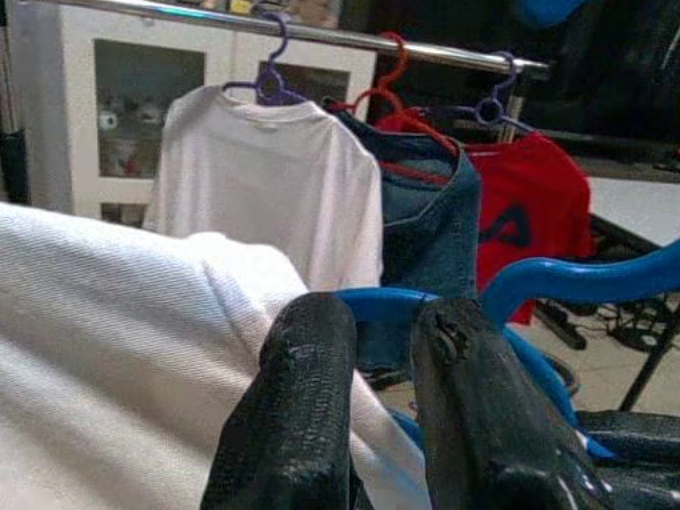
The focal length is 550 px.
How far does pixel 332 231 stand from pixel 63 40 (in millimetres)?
781

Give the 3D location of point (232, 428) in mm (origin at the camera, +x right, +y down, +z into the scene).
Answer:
(-13, 22, 66)

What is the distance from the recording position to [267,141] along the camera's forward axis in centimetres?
72.9

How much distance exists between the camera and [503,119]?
0.846 m

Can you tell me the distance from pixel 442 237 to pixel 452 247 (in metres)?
0.021

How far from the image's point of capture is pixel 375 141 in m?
0.781

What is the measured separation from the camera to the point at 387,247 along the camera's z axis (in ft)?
2.527

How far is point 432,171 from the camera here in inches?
30.64

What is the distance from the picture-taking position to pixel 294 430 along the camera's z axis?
0.061m

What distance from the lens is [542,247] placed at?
0.878 m

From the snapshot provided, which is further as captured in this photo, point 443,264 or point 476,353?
point 443,264

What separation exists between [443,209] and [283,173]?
0.225m

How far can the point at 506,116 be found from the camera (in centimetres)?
85.0

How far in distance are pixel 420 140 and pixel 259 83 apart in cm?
23.5

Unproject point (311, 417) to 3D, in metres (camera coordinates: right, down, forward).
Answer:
(-0.003, 0.019, 0.063)

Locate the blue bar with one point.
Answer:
[626,269]

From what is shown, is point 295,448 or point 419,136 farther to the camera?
point 419,136
